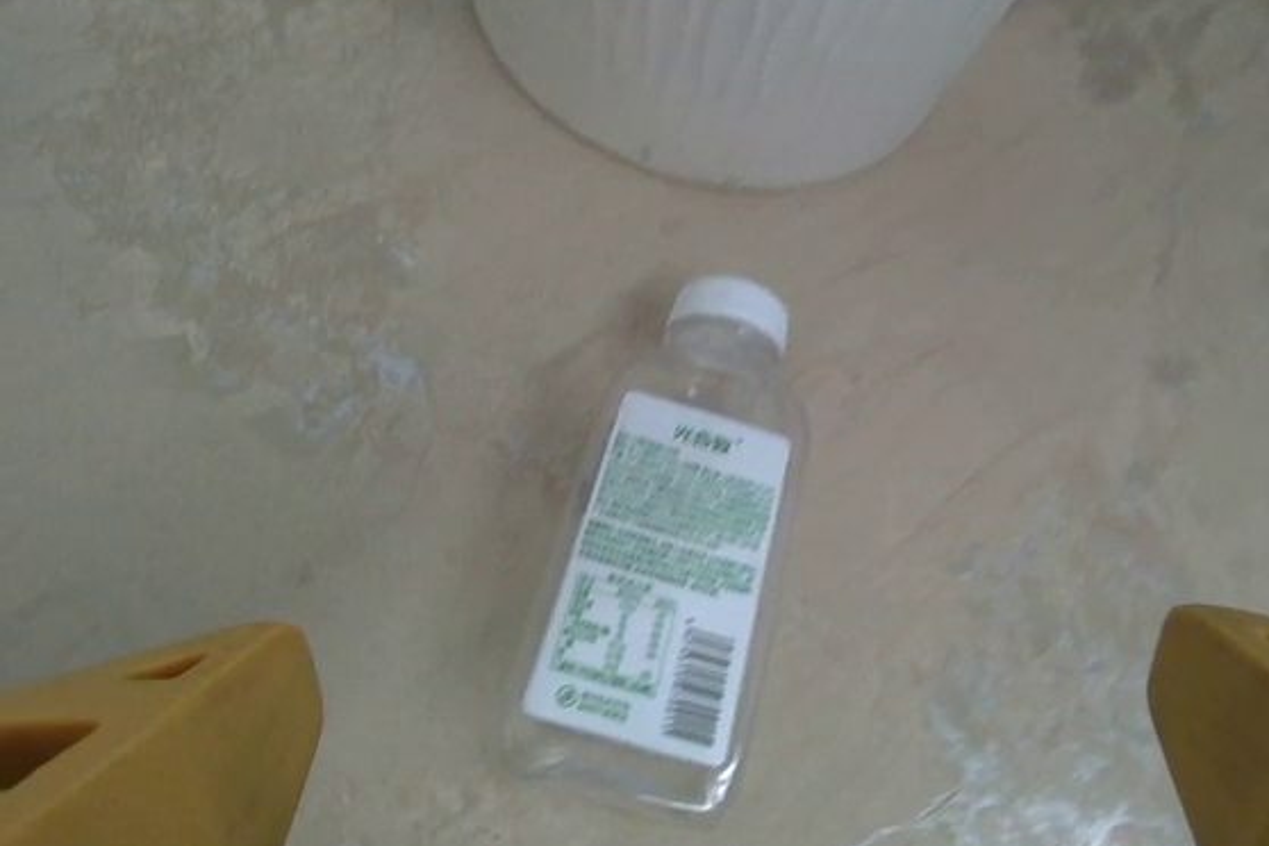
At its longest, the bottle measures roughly 6.0 inches.
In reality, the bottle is 2.4 inches wide.
